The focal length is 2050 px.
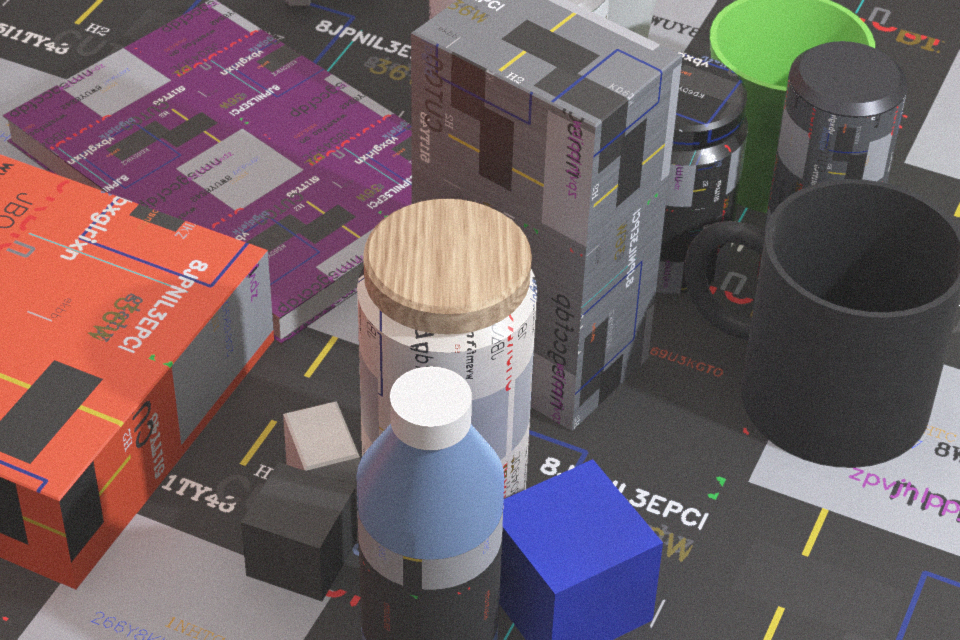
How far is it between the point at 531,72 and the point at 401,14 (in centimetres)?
34.3

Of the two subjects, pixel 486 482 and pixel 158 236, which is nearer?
pixel 486 482

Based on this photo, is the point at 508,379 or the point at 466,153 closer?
the point at 508,379

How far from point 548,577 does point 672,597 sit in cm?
8.2

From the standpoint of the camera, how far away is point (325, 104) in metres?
1.08

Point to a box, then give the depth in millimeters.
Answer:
(558, 167), 845 millimeters

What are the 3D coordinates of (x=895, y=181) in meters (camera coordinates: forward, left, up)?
(1.074, -0.217, 0.072)

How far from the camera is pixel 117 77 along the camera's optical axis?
1094 mm

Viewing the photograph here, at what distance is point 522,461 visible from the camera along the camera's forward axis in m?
0.87

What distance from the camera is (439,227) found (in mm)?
814

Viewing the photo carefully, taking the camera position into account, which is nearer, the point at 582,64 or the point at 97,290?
the point at 582,64

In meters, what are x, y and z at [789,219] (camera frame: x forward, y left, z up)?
(0.924, -0.139, 0.045)

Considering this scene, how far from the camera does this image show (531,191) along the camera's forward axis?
2.839 ft

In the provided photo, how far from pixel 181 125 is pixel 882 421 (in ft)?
1.30

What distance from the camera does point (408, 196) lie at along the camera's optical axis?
103.1cm

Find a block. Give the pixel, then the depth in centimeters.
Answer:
(321,443), 88.8 centimeters

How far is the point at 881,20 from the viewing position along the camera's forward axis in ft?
3.85

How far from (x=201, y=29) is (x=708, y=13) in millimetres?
288

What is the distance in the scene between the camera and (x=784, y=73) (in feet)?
3.49
